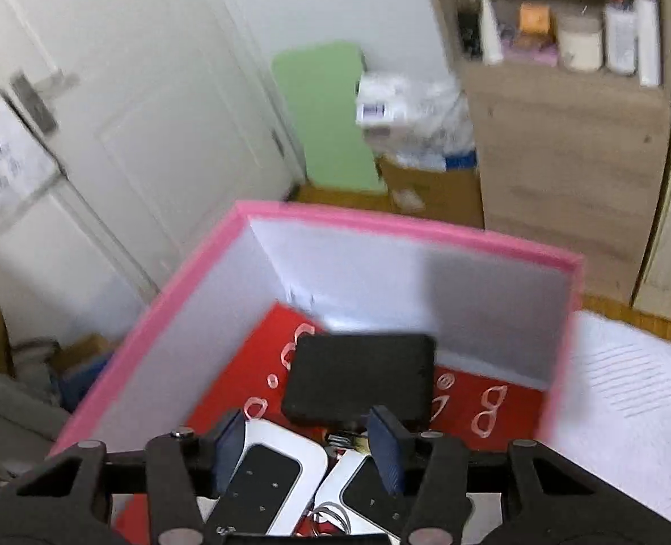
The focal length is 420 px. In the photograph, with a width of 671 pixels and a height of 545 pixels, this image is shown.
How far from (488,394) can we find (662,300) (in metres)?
1.005

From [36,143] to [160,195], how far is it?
1.498 ft

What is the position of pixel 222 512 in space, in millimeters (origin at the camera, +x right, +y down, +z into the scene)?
(-61, 132, 198)

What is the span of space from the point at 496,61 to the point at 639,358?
79.1 cm

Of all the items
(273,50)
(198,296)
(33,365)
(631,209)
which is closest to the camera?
(198,296)

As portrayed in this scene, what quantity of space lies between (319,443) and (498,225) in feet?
3.259

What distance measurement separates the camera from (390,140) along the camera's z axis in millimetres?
1192

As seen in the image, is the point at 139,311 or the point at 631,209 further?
the point at 139,311

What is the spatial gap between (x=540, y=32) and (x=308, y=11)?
0.780 m

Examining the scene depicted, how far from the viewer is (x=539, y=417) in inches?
7.92

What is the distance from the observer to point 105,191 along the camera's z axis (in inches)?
42.51

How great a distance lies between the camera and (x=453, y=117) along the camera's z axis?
1057mm

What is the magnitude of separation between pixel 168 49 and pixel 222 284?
1.234 metres

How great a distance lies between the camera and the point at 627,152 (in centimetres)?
70.0

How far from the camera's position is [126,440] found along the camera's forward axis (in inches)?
8.20

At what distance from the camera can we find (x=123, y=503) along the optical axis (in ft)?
0.679

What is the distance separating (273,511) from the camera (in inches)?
7.71

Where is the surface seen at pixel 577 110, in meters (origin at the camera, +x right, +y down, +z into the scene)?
(0.496, -0.341, 0.714)

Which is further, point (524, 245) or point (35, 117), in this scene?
point (35, 117)

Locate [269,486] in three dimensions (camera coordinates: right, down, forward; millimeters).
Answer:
(-35, 116, 206)

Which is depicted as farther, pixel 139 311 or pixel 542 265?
pixel 139 311

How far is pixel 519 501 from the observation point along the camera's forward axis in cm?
6.2

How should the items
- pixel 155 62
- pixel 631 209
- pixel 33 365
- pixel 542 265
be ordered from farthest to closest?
pixel 155 62 > pixel 33 365 > pixel 631 209 > pixel 542 265
